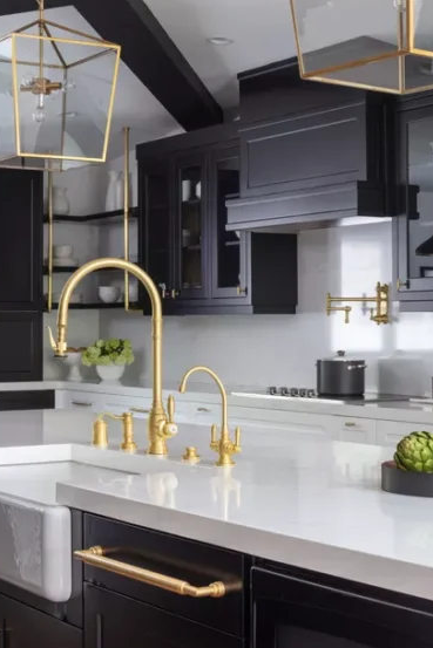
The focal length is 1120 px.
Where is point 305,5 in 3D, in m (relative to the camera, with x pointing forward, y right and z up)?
(2.12, 0.16, 0.59)

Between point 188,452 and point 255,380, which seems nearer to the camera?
point 188,452

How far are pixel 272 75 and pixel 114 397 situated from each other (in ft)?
7.69

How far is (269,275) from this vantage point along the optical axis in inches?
249

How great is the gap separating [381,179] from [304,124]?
21.6 inches

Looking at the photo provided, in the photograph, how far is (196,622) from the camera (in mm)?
2098

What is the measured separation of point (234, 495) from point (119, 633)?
38 centimetres

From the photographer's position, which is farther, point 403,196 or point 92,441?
point 403,196

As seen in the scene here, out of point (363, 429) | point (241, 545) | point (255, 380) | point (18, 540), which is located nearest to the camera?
point (241, 545)

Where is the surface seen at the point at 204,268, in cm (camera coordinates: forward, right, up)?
(655, -7, 32)

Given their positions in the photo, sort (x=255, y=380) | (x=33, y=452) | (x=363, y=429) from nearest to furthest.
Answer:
(x=33, y=452) → (x=363, y=429) → (x=255, y=380)

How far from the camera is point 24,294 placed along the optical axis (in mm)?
7712

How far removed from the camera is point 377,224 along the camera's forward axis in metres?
5.95

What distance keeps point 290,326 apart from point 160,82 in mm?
1618

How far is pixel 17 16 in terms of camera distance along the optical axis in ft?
16.6

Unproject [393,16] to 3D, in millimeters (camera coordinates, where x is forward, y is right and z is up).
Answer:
(1968, 304, 529)

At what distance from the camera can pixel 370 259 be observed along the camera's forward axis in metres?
6.03

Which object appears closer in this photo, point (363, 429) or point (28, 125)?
point (28, 125)

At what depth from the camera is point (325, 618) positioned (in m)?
1.79

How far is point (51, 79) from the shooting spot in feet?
11.5

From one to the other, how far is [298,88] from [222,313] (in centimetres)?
140

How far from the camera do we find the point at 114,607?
2342 mm

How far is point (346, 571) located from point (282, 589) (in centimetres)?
18
